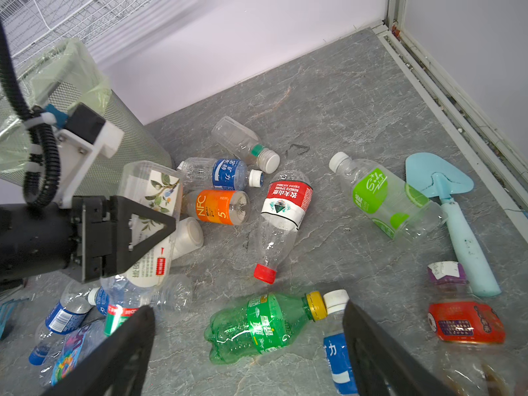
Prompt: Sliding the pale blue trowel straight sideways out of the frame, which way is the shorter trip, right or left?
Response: right

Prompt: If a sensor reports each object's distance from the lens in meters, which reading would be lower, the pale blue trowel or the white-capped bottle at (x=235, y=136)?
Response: the pale blue trowel

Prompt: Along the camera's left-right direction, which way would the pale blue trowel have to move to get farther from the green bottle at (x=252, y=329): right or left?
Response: right

